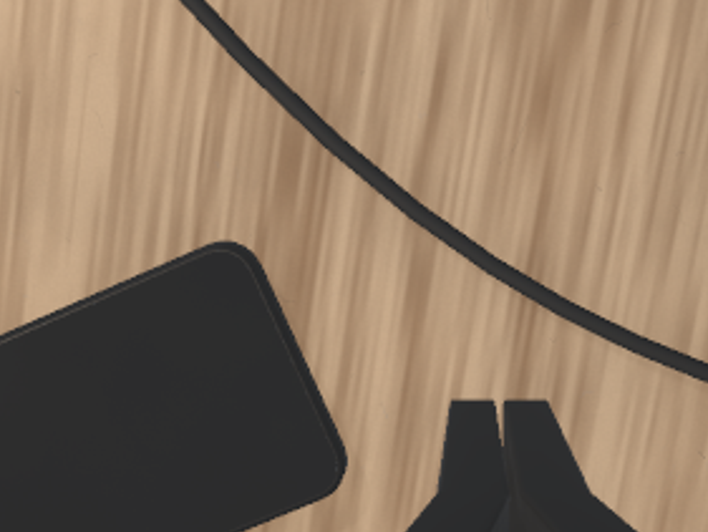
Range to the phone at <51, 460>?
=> ~0.358m
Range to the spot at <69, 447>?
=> ~0.357m
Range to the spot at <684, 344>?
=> ~0.344m
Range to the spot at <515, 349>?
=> ~0.349m
